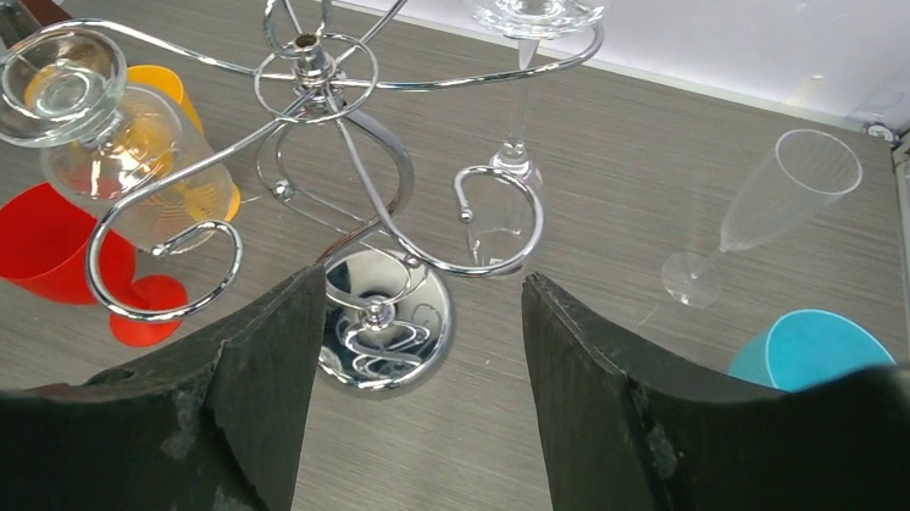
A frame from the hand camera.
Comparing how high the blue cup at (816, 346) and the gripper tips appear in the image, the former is lower.
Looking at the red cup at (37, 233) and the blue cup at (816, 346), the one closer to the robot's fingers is the blue cup.
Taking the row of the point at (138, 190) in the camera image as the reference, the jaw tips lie below it.
